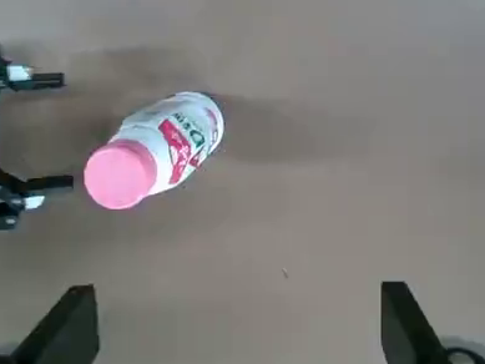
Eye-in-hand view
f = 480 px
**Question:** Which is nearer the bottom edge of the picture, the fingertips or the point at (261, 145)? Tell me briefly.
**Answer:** The fingertips are nearer the bottom of the picture than the point at (261, 145).

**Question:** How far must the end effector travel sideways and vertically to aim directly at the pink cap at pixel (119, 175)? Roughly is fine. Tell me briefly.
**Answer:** Roughly 8 centimetres left and 1 centimetre up.

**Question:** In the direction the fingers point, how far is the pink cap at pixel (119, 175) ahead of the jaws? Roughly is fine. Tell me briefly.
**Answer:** Close to 13 centimetres.

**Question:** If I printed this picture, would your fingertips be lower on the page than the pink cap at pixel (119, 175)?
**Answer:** Yes.

